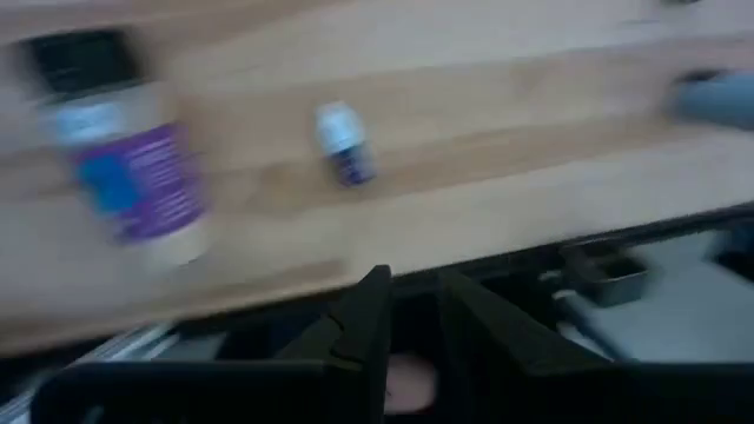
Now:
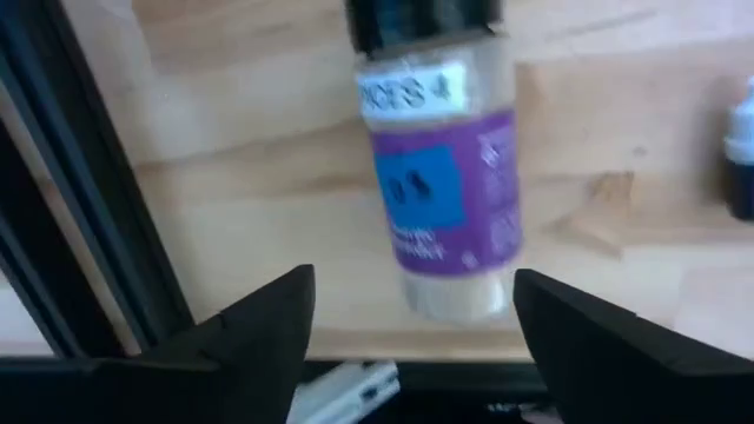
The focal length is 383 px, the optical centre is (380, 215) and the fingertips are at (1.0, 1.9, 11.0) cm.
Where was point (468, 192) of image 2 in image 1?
[135, 182]
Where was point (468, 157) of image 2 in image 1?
[125, 161]
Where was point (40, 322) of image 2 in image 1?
out of view
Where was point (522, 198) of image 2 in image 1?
[211, 184]
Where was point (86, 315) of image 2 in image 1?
out of view
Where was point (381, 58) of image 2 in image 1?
[60, 101]
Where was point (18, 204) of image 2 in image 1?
out of view
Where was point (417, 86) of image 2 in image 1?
[84, 118]
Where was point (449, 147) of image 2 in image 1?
[112, 156]
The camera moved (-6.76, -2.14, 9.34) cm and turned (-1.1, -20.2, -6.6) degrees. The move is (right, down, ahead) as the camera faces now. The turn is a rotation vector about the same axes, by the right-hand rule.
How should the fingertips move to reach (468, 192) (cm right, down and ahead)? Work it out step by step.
Same point in image 1: (135, 182)
Lens distortion: small
Corrected for the turn = (135, 182) rotated by (1.1, 20.2, 6.6) degrees = (300, 162)
Parallax in x = 300 - 468 = -168 px
Pixels from centre = 300 - 380 = -80 px
Depth = (focal length × move right - pixels from centre × move ahead) / parallax = (383 × (-6.76) - (-80) × 9.34) / (-168) = (-2589.08 - (-747.2)) / (-168) = -1841.88 / (-168) = 11.0 cm
Right of the camera = (x - centre x) × depth / focal length = (468 - 380) × 11.0 / 383 = 2.5 cm
Down from the camera = (y - centre y) × depth / focal length = (192 - 215) × 11.0 / 383 = -0.7 cm
Offset = (right, down, depth) - fingertips = (2.5, -0.7, 11.0) - (1.0, 1.9, 11.0) = (1.5, -2.6, 0.0) cm
Would closing now pinch that exact spot? no
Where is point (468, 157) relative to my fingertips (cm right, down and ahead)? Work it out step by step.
Same point in image 1: (125, 161)
Lens distortion: small
Corrected for the turn = (125, 161) rotated by (1.1, 20.2, 6.6) degrees = (294, 144)
Parallax in x = 294 - 468 = -174 px
Pixels from centre = 294 - 380 = -86 px
Depth = (focal length × move right - pixels from centre × move ahead) / parallax = (383 × (-6.76) - (-86) × 9.34) / (-174) = (-2589.08 - (-803.24)) / (-174) = -1785.84 / (-174) = 10.3 cm
Right of the camera = (x - centre x) × depth / focal length = (468 - 380) × 10.3 / 383 = 2.4 cm
Down from the camera = (y - centre y) × depth / focal length = (157 - 215) × 10.3 / 383 = -1.6 cm
Offset = (right, down, depth) - fingertips = (2.4, -1.6, 10.3) - (1.0, 1.9, 11.0) = (1.4, -3.5, -0.7) cm
Would closing now pinch that exact spot? no
